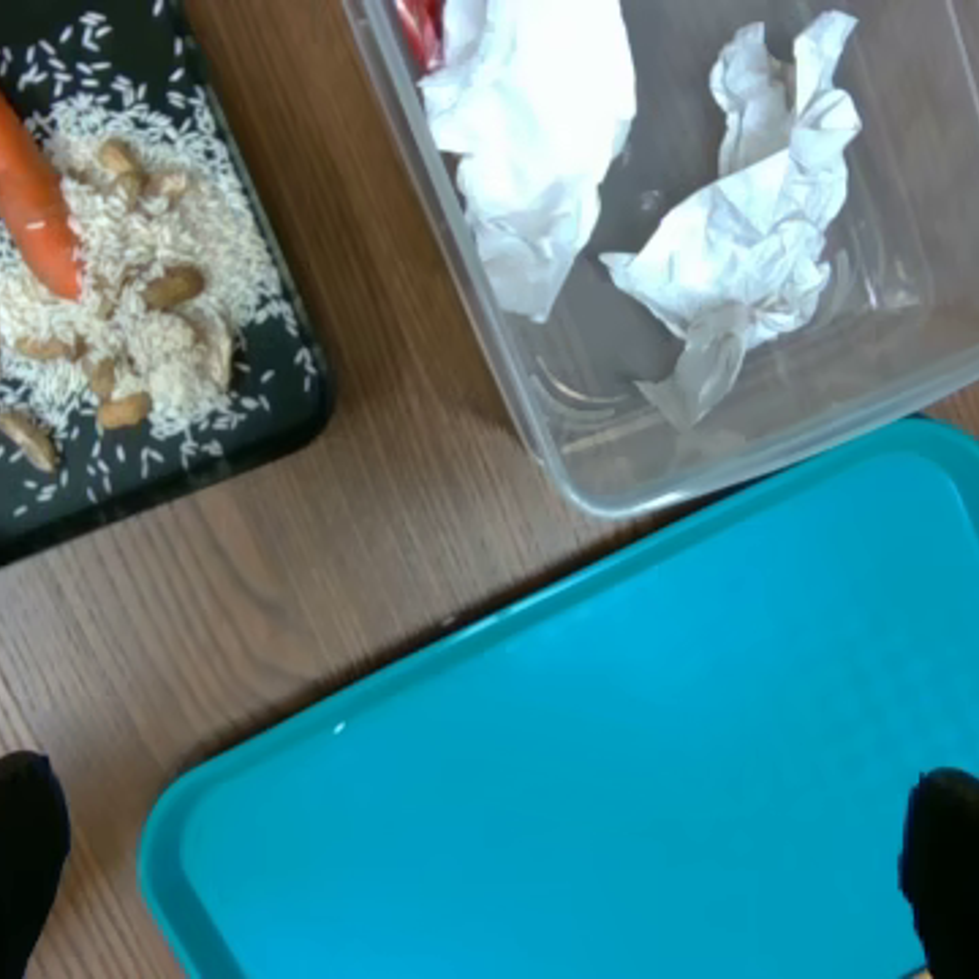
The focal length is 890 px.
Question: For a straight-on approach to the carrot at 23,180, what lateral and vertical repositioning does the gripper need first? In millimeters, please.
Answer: left by 170 mm / up by 34 mm

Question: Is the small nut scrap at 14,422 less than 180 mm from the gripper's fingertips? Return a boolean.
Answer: false

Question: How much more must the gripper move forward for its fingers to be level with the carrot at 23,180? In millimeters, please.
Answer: about 267 mm

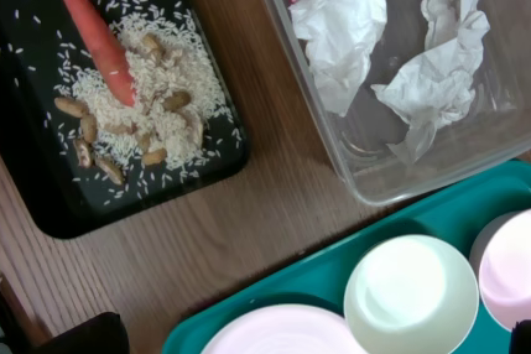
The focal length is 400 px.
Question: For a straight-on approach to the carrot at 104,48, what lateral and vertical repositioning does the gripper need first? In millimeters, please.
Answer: left by 174 mm / up by 36 mm

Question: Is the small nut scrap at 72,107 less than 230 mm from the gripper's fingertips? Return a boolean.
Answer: false

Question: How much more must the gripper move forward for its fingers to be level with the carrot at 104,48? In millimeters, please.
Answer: about 269 mm

